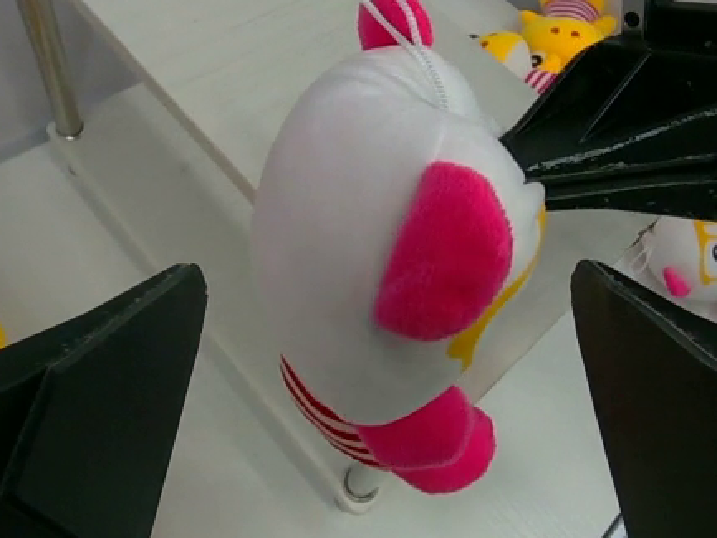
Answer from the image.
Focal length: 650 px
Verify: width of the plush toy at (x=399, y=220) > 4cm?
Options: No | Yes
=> Yes
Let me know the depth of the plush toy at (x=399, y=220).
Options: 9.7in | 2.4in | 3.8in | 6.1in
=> 6.1in
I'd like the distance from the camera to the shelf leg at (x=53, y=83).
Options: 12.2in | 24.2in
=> 24.2in
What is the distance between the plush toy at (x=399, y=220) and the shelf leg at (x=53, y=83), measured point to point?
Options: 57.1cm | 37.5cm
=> 57.1cm
